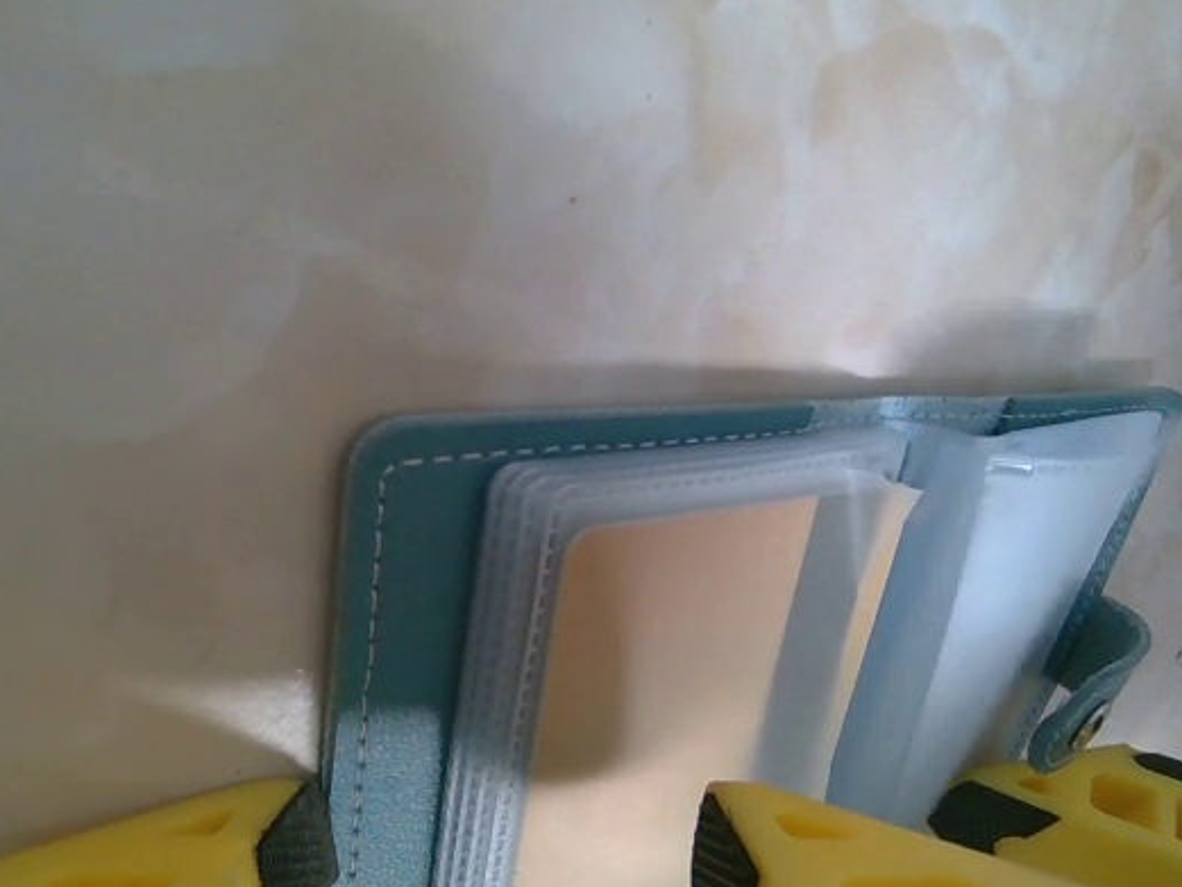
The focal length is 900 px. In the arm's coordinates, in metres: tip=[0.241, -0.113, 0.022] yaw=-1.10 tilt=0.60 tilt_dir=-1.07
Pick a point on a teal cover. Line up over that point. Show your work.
Teal cover: at (395, 624)
Spot straight below the gripper: (505, 821)
Gap right in the image ≈ -0.008 m
Gap up in the image ≈ 0.024 m
Image right, in the arm's axes = (cos(yaw), sin(yaw)) = (cos(-1.10), sin(-1.10)) = (0.454, -0.891)
Image up, in the arm's axes = (-sin(yaw), cos(yaw)) = (0.891, 0.454)
Move = gap right * image right + gap up * image up = -0.008 * (0.454, -0.891) + 0.024 * (0.891, 0.454) = (0.018, 0.018) m
New position = tip + move = (0.241, -0.113) + (0.018, 0.018) = (0.259, -0.095) m
Distance to move = sqrt(0.018^2 + 0.018^2) = 0.025 m
Lined up to begin with (within 0.02 m)? 0.025 >= 0.02, so no
